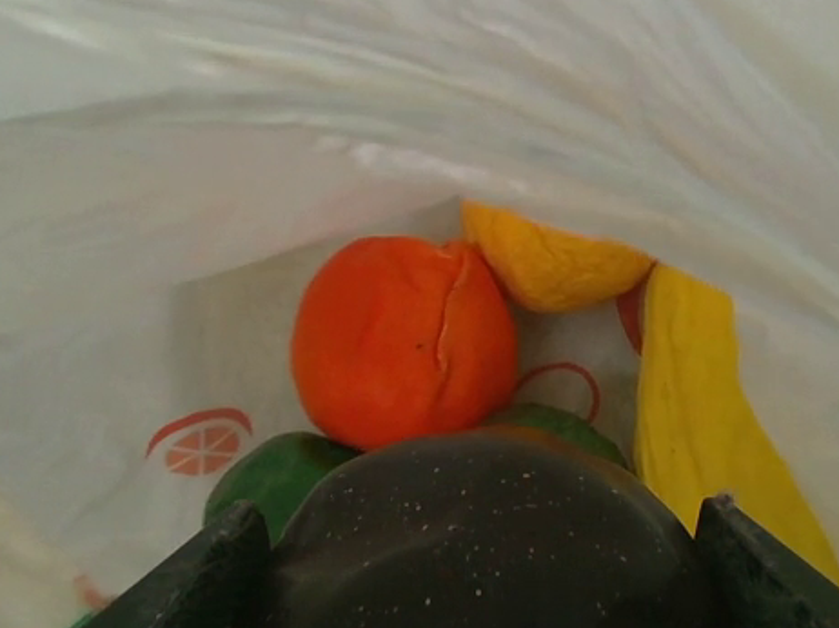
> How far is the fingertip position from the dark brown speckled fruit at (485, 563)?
roughly 0.8 inches
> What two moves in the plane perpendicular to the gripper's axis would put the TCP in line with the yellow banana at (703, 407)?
Shift 2.5 inches to the right and 1.8 inches down.
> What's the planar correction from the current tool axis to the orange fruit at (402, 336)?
The in-plane displacement from the gripper axis to the orange fruit at (402, 336) amounts to 0.8 inches to the left and 1.1 inches down.
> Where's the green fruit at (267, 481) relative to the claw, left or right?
Confirmed: left.
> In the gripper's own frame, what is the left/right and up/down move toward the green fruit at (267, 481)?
The alignment correction needed for the green fruit at (267, 481) in the gripper's own frame is 2.4 inches to the left and 2.7 inches down.
